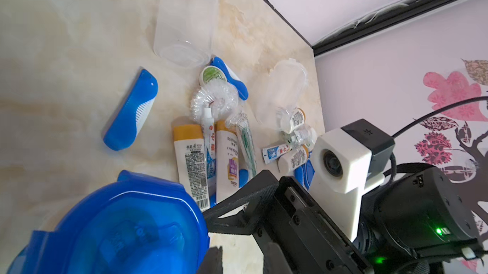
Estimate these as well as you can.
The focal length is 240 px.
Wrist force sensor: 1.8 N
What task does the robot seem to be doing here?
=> Sorting or packing toiletries
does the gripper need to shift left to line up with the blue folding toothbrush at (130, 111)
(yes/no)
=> Yes.
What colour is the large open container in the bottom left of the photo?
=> Blue
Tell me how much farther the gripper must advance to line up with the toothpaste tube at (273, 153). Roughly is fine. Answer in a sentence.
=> Moving straight along its axis, the tool tip reaches the level of the toothpaste tube at (273, 153) after 0.35 m.
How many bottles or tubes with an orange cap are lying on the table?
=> Two
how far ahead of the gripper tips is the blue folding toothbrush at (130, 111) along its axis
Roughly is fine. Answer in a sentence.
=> The approach depth from the fingertips to the blue folding toothbrush at (130, 111) is about 0.18 m.
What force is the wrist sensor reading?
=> The wrist force sensor reads 1.8 N.
